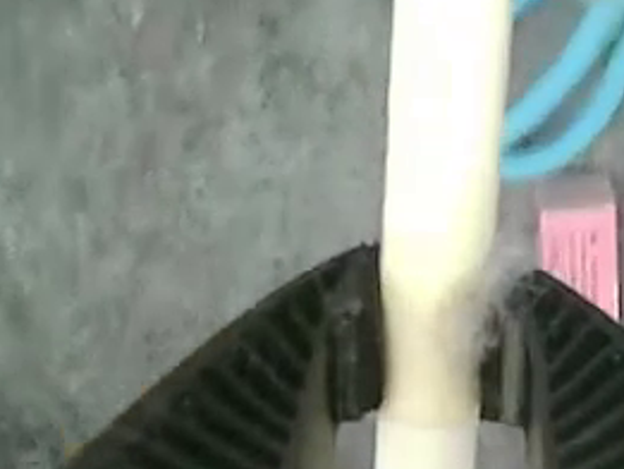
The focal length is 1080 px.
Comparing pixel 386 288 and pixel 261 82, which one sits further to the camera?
pixel 261 82

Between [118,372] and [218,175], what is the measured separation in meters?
0.06

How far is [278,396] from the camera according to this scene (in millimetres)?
108

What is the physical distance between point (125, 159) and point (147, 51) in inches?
0.99

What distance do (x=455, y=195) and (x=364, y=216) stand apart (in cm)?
11.8

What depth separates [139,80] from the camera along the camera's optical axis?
0.23 m

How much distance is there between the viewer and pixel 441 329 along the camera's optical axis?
0.12 metres

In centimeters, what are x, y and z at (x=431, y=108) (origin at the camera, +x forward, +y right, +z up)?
(11.3, 1.2, 1.3)

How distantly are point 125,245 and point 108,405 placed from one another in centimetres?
4.4

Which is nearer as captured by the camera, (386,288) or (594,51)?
(386,288)

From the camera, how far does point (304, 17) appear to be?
0.21 meters

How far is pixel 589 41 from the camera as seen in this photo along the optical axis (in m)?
0.20

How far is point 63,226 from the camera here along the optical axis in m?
0.25

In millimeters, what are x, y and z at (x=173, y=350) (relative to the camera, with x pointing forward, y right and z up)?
(260, -31, -26)

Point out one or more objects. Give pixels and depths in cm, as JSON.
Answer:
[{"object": "white pen", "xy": [450, 20], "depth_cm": 10.9}]

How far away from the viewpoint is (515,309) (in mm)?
125

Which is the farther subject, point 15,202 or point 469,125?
point 15,202

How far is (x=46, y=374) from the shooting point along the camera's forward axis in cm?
26.8
